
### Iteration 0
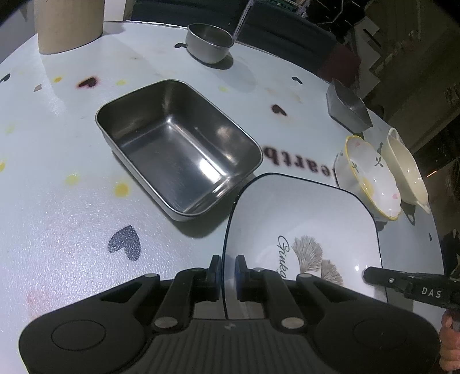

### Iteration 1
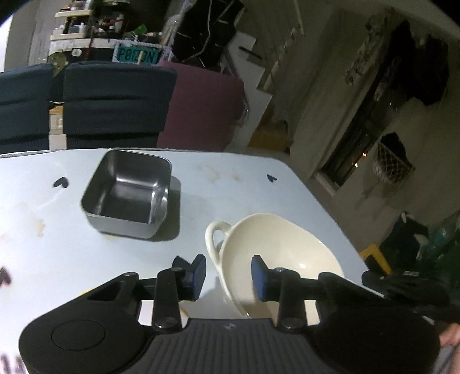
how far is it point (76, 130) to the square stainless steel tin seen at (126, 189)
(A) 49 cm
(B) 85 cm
(A)

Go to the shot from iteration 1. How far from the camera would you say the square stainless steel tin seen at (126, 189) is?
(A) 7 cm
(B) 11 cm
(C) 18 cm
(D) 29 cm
(D)

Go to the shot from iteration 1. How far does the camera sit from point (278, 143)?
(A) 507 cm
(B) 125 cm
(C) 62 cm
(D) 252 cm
(D)

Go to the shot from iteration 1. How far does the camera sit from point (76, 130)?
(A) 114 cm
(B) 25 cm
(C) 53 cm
(C)

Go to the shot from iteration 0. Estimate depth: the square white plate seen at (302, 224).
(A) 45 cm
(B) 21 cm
(B)

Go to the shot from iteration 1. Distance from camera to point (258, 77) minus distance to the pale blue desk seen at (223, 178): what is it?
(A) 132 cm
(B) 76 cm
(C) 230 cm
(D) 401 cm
(A)

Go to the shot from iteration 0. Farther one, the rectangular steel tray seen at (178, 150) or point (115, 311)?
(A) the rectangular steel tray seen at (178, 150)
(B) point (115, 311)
(A)

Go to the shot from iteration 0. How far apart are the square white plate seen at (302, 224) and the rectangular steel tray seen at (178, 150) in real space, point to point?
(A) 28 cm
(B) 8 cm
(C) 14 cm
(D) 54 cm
(C)

